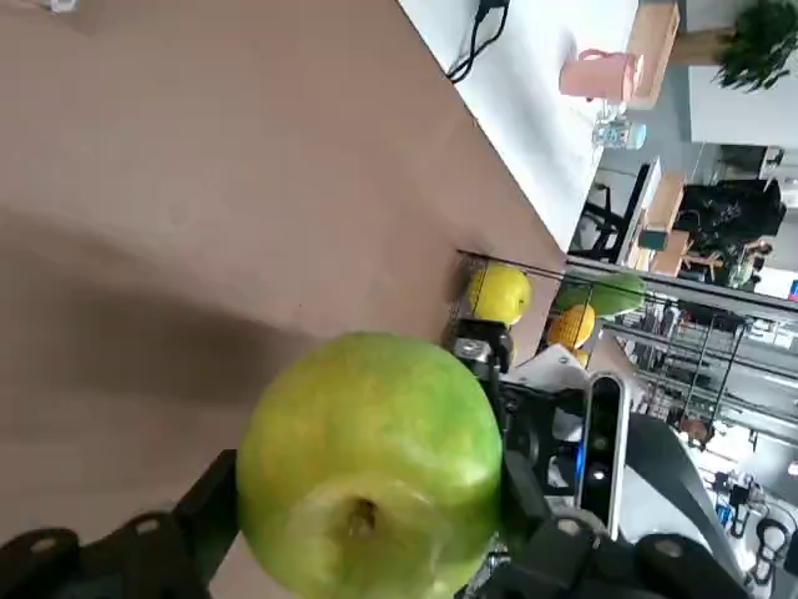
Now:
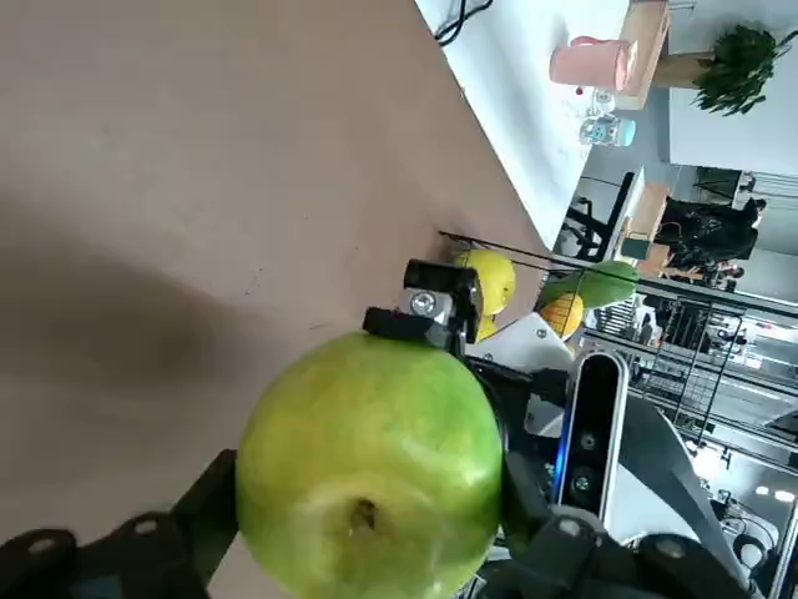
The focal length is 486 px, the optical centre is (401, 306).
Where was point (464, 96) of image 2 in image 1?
[477, 124]
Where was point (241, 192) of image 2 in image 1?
[284, 242]
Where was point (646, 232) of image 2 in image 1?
[663, 222]
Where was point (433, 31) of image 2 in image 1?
[445, 71]
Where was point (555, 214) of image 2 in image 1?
[570, 214]
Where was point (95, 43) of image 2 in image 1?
[168, 140]
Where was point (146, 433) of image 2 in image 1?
[213, 452]
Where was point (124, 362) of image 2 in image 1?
[195, 395]
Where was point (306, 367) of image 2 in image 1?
moved
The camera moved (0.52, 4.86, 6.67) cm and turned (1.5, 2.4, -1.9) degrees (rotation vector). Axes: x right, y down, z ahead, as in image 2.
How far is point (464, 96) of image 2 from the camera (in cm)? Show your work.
Match in image 1: (477, 124)
Lens distortion: small
With the camera's turn undone = (477, 124) rotated by (-1.5, -2.4, 1.9) degrees = (461, 142)
Parallax in y = 142 - 96 = 46 px
Pixels from centre = 142 - 306 = -164 px
Depth = (focal length * move down - pixels from centre * move ahead) / parallax = (486 * 4.86 - (-164) * 6.67) / 46 = (2361.96 - (-1093.88)) / 46 = 3455.84 / 46 = 75.1 cm
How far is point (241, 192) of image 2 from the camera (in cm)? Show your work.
Match in image 1: (284, 242)
Lens distortion: small
With the camera's turn undone = (284, 242) rotated by (-1.5, -2.4, 1.9) degrees = (265, 250)
Parallax in y = 250 - 192 = 58 px
Pixels from centre = 250 - 306 = -56 px
Depth = (focal length * move down - pixels from centre * move ahead) / parallax = (486 * 4.86 - (-56) * 6.67) / 58 = (2361.96 - (-373.52)) / 58 = 2735.48 / 58 = 47.2 cm
